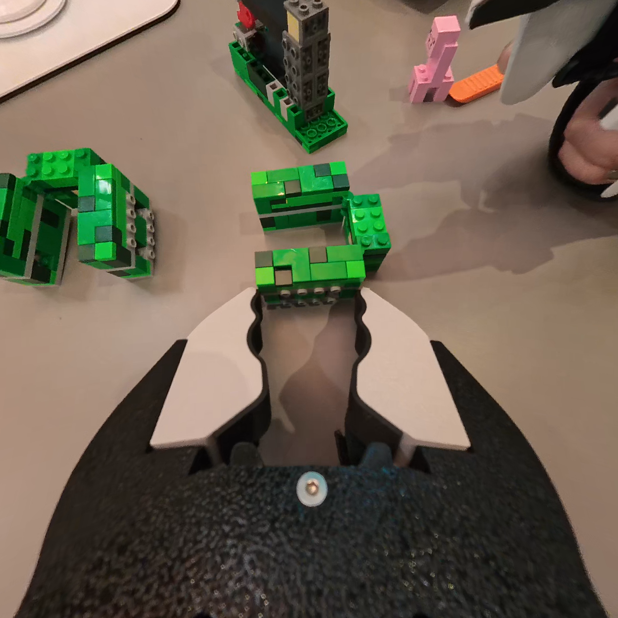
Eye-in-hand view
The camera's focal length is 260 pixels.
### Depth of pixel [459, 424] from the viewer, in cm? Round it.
7

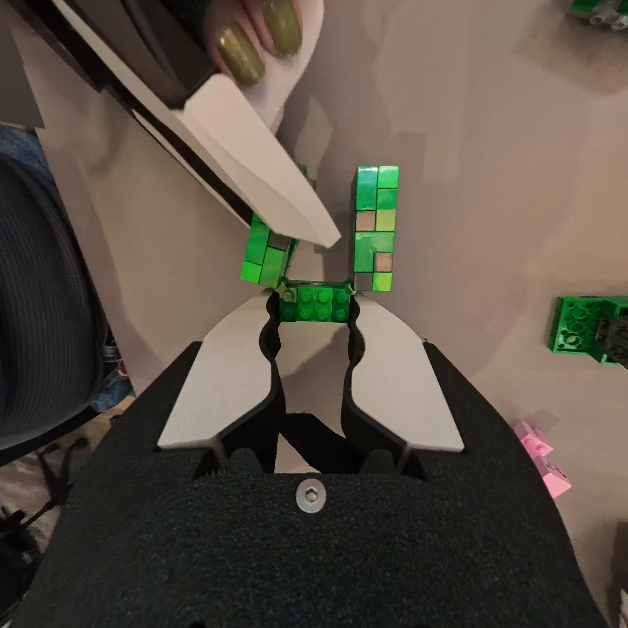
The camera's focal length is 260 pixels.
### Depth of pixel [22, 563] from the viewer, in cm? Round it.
152

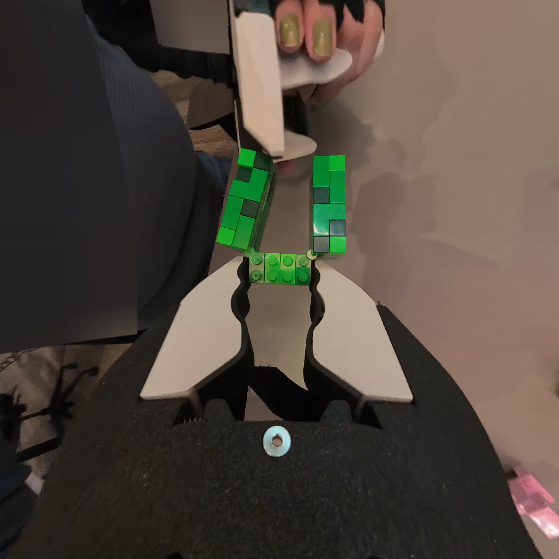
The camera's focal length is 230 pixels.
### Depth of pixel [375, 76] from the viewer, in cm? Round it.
25

